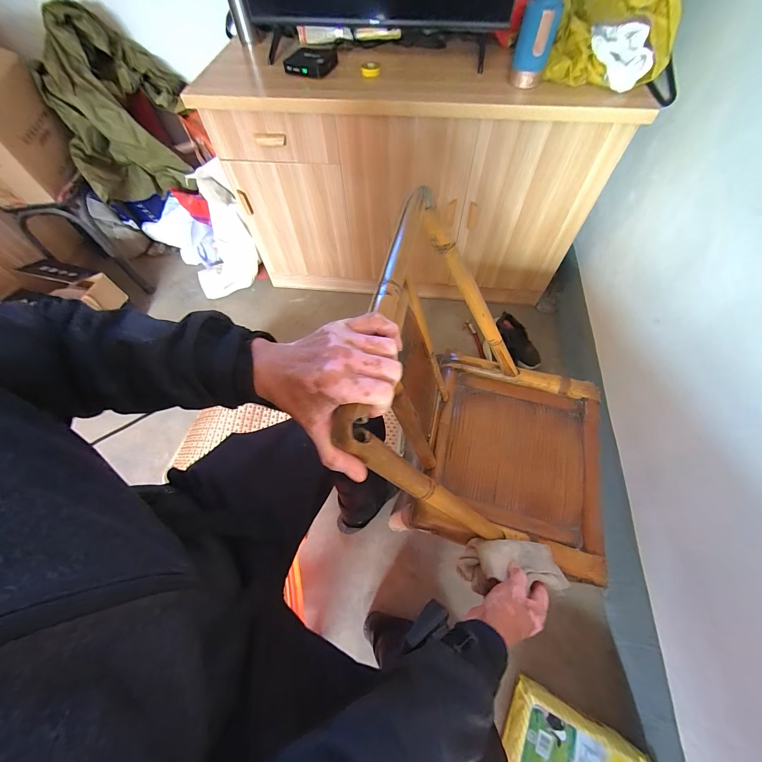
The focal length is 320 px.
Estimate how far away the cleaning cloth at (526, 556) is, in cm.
52.6
